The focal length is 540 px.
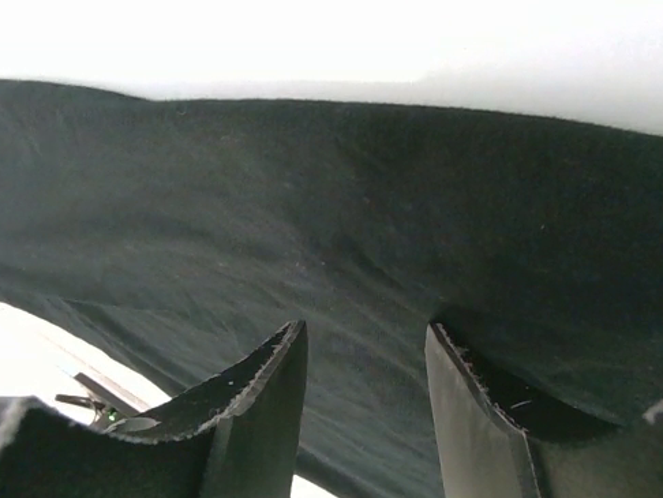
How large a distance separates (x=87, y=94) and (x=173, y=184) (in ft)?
0.175

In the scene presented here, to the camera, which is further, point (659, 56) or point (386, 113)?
point (386, 113)

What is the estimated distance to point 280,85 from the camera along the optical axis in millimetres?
151

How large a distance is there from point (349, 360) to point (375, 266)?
0.050 meters

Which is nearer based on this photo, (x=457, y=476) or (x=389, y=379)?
(x=457, y=476)

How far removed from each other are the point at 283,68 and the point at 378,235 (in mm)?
55

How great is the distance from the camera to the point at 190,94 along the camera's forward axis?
17.8 cm

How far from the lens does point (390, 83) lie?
128 millimetres

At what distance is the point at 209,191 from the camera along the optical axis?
0.645ft

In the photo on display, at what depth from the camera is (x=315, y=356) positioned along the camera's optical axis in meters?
0.207

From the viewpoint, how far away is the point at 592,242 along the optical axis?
0.404 ft

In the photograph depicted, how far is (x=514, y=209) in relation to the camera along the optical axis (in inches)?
5.19

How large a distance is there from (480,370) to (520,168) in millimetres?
50

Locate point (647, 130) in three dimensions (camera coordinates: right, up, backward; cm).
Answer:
(6.3, 2.4, -10.0)

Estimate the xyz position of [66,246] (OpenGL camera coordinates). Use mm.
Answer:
(-138, 1, -283)

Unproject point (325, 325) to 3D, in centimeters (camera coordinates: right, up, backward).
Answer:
(-0.2, -2.8, -19.7)

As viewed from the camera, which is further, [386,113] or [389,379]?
[389,379]

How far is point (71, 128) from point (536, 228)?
0.649ft

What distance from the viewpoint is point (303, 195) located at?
169mm

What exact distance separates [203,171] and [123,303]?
0.420ft

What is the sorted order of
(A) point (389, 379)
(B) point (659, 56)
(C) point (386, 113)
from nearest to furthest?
(B) point (659, 56), (C) point (386, 113), (A) point (389, 379)

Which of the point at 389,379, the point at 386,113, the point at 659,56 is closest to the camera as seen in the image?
the point at 659,56

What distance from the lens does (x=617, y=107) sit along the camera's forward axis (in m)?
0.100
